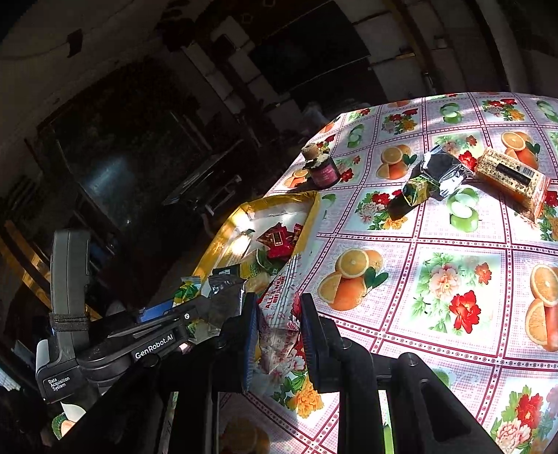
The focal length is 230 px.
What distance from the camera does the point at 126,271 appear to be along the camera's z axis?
2.37 meters

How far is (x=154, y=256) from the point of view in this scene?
2666 millimetres

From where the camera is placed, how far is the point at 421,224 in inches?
9.72

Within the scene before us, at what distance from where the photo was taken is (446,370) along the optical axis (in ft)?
0.39

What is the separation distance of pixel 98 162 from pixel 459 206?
11.113ft

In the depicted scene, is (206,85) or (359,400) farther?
(206,85)

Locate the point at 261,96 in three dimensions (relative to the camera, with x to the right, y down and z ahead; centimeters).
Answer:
(-21.9, -173.0, 262.2)

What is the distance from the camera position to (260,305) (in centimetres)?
11.9

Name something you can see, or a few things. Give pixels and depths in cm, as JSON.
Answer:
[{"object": "foil packets", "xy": [431, 177], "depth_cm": 26.7}, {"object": "jar", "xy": [320, 168], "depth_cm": 42.3}]

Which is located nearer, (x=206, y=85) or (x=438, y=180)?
(x=438, y=180)

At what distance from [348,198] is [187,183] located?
1.87 meters

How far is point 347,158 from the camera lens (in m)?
0.48

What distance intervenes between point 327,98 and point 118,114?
2.85 meters

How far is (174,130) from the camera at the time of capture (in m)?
2.99

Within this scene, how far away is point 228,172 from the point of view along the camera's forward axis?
1.85 metres

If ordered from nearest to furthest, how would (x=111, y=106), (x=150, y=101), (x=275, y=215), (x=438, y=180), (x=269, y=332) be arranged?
(x=269, y=332) → (x=438, y=180) → (x=275, y=215) → (x=111, y=106) → (x=150, y=101)

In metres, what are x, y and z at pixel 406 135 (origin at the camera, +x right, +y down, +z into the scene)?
(0.252, -0.184, 0.369)

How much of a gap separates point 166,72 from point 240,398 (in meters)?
4.02
